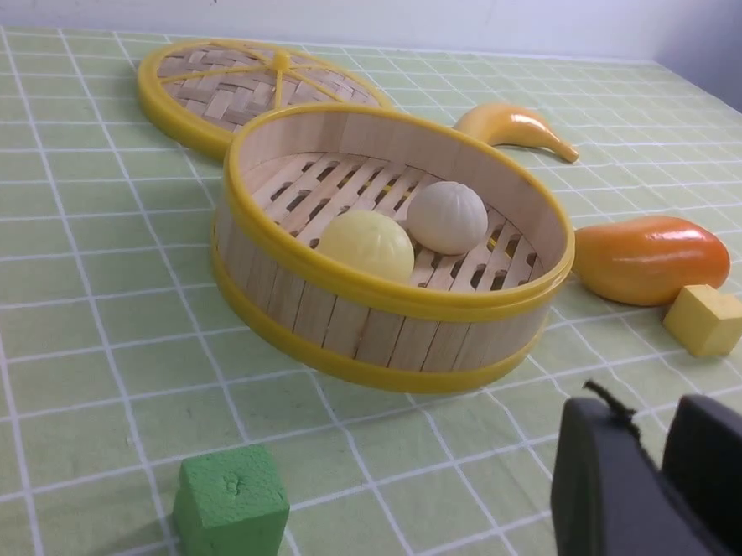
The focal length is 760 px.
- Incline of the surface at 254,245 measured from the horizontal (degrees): 88 deg
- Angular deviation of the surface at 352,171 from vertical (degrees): 88 deg
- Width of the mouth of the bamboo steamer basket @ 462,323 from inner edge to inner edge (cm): 21 cm
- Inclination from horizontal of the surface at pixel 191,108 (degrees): 9 deg
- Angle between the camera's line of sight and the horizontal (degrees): 34 deg
